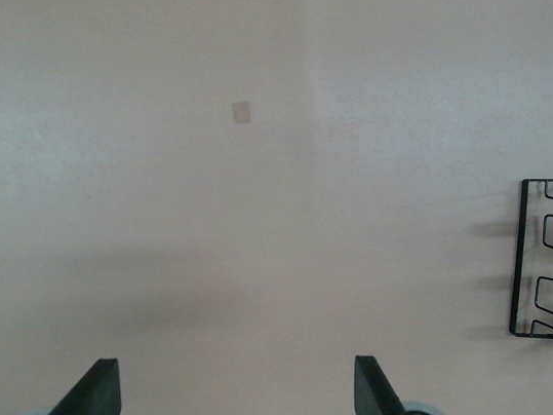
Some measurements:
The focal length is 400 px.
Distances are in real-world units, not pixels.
The distance from point <409, 315> to point <186, 20> is 20.7in.
Point <428, 37> is at a depth of 21.7in.
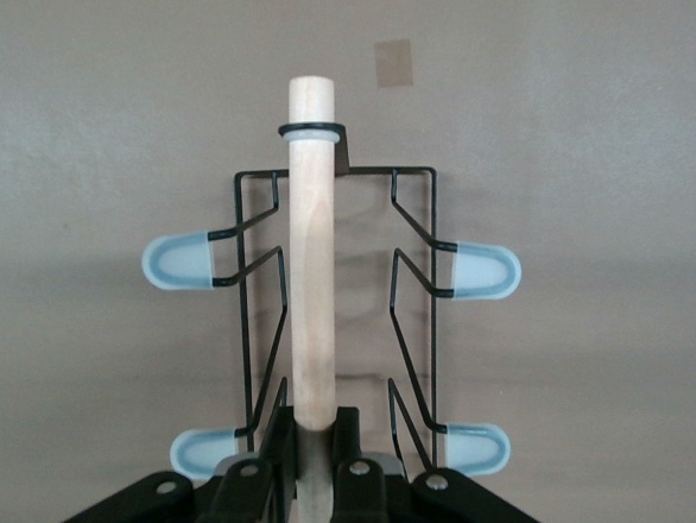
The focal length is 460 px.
The distance from point <24, 48> to point <544, 423> is 17.4in.
Point <445, 323> is at a depth of 12.6in.
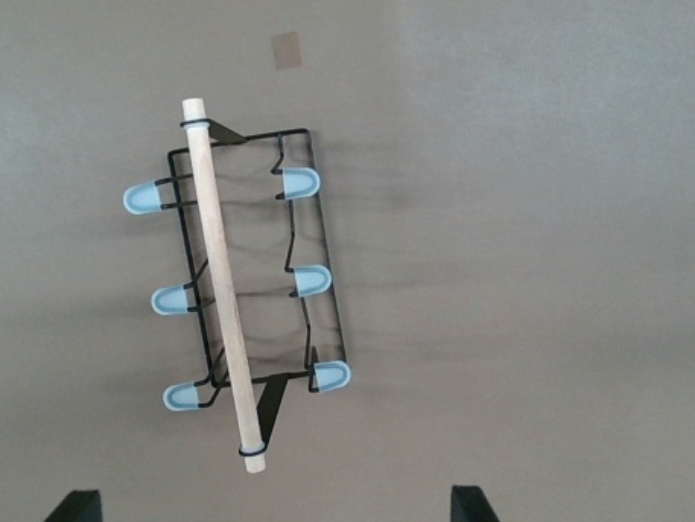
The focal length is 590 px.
The distance from point <122, 451> to point <336, 58> is 17.0in.
Point <336, 58> is at a depth of 20.8in.
